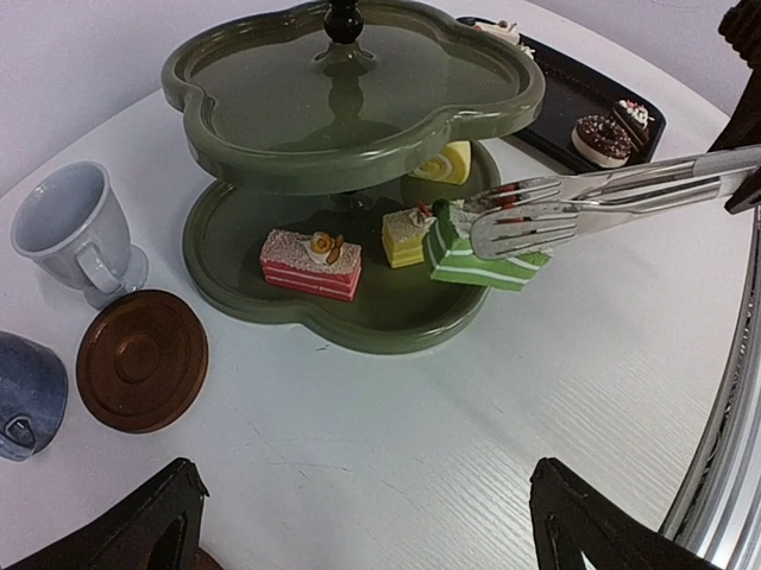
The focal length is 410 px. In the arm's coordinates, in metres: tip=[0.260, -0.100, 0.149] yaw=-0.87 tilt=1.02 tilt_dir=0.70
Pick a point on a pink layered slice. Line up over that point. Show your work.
Pink layered slice: pixel (289, 267)
Spot straight below the gripper: (367, 501)
Offset right in the picture: about -0.052 m
Offset up in the picture: about 0.146 m
Picture right, in the arm's axes = (cos(yaw), sin(yaw)) = (cos(-0.87), sin(-0.87)) = (0.645, -0.764)
Picture up, in the arm's axes = (-sin(yaw), cos(yaw)) = (0.764, 0.645)
Move = offset right * picture right + offset up * picture up = -0.052 * (0.645, -0.764) + 0.146 * (0.764, 0.645) = (0.078, 0.134) m
Target = tip + move = (0.260, -0.100) + (0.078, 0.134) = (0.338, 0.034) m
Distance to move = sqrt(0.078^2 + 0.134^2) = 0.155 m
Already lined up (within 0.02 m)? 0.155 >= 0.02, so no
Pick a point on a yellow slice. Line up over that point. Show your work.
Yellow slice: pixel (447, 166)
Spot straight below the gripper: (367, 501)
Offset right in the picture: about 0.069 m
Offset up in the picture: about 0.258 m
Picture right, in the arm's axes = (cos(yaw), sin(yaw)) = (cos(-0.87), sin(-0.87)) = (0.645, -0.764)
Picture up, in the arm's axes = (-sin(yaw), cos(yaw)) = (0.764, 0.645)
Move = offset right * picture right + offset up * picture up = 0.069 * (0.645, -0.764) + 0.258 * (0.764, 0.645) = (0.242, 0.114) m
Target = tip + move = (0.260, -0.100) + (0.242, 0.114) = (0.502, 0.014) m
Distance to move = sqrt(0.242^2 + 0.114^2) = 0.268 m
Already lined up (within 0.02 m)? 0.268 >= 0.02, so no
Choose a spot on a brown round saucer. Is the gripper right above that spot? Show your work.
Brown round saucer: pixel (144, 349)
Spot straight below the gripper: (367, 501)
Offset right in the picture: about -0.162 m
Offset up in the picture: about 0.092 m
Picture right, in the arm's axes = (cos(yaw), sin(yaw)) = (cos(-0.87), sin(-0.87)) = (0.645, -0.764)
Picture up, in the arm's axes = (-sin(yaw), cos(yaw)) = (0.764, 0.645)
Move = offset right * picture right + offset up * picture up = -0.162 * (0.645, -0.764) + 0.092 * (0.764, 0.645) = (-0.034, 0.183) m
Target = tip + move = (0.260, -0.100) + (-0.034, 0.183) = (0.226, 0.083) m
Distance to move = sqrt((-0.034)^2 + 0.183^2) = 0.186 m
Lined up (within 0.02 m)? 0.186 >= 0.02, so no
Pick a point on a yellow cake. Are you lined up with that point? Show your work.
Yellow cake: pixel (406, 228)
Spot straight below the gripper: (367, 501)
Offset right in the picture: about 0.027 m
Offset up in the picture: about 0.176 m
Picture right, in the arm's axes = (cos(yaw), sin(yaw)) = (cos(-0.87), sin(-0.87)) = (0.645, -0.764)
Picture up, in the arm's axes = (-sin(yaw), cos(yaw)) = (0.764, 0.645)
Move = offset right * picture right + offset up * picture up = 0.027 * (0.645, -0.764) + 0.176 * (0.764, 0.645) = (0.152, 0.093) m
Target = tip + move = (0.260, -0.100) + (0.152, 0.093) = (0.412, -0.007) m
Distance to move = sqrt(0.152^2 + 0.093^2) = 0.178 m
Lined up (within 0.02 m)? 0.178 >= 0.02, so no
